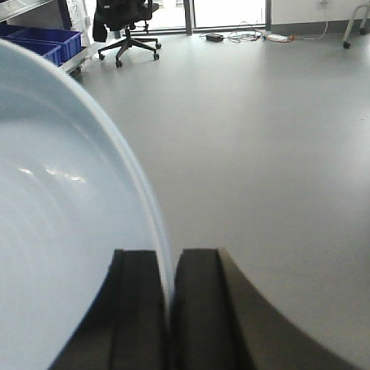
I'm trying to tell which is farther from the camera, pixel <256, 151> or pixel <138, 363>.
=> Pixel <256, 151>
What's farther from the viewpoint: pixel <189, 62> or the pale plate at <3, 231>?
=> Pixel <189, 62>
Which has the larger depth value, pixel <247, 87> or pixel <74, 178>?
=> Pixel <247, 87>
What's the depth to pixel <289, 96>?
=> About 104.9 inches
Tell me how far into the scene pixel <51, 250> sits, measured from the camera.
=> About 6.3 inches
